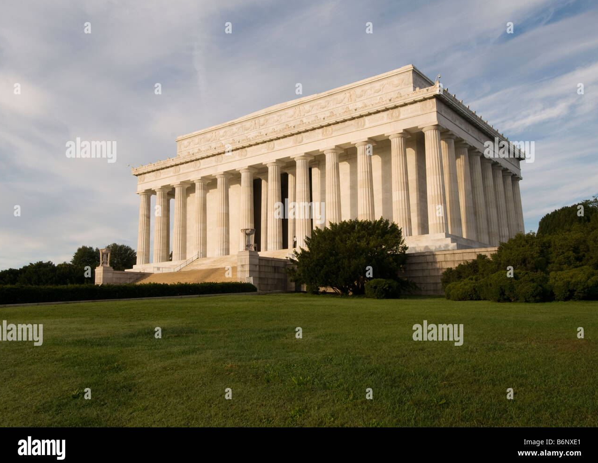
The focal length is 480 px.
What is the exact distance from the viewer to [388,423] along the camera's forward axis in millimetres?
6094

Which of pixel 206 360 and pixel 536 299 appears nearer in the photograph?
pixel 206 360

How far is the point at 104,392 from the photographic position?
7566 mm

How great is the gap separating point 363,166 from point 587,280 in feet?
94.4

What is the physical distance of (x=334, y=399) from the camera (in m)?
6.96

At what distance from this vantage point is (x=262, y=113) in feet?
198

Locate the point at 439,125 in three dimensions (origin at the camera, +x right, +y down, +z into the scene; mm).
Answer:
(13224, -10027, 45361)

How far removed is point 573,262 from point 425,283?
12.9m

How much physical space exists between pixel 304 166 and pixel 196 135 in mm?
21452

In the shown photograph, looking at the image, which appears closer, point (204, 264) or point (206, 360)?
point (206, 360)

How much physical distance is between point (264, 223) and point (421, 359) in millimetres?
51546

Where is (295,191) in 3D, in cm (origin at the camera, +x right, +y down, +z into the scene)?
(-44, -500, 5967)

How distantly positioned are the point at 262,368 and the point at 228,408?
74.7 inches

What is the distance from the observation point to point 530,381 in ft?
24.6

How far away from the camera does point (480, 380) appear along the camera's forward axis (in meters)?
7.60

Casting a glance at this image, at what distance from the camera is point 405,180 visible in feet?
153

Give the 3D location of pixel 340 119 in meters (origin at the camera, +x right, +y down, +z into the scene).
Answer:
(4.27, -11.64, 50.22)

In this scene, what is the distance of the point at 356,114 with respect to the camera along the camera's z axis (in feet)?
161

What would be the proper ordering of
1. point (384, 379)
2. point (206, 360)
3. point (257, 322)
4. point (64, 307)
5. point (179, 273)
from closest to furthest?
point (384, 379) < point (206, 360) < point (257, 322) < point (64, 307) < point (179, 273)

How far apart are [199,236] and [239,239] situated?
501 cm

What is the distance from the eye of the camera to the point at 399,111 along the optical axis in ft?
156

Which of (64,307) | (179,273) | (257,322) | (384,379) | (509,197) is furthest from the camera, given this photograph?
(509,197)

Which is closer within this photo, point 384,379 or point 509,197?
point 384,379
